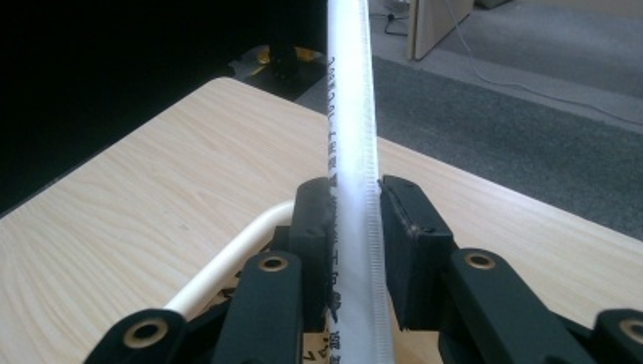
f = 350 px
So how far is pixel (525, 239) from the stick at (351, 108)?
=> Around 25.5 cm.
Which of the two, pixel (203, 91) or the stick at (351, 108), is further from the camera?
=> Pixel (203, 91) is the more distant one.
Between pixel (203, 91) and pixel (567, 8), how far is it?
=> 206.7 cm
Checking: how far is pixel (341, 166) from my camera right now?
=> 10.1 cm.
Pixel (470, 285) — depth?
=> Approximately 6.2 cm.
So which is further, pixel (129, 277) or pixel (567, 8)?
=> Pixel (567, 8) is further.
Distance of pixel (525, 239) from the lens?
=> 29.3 cm or so.
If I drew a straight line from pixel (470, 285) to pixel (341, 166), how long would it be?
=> They're about 5.0 cm apart.
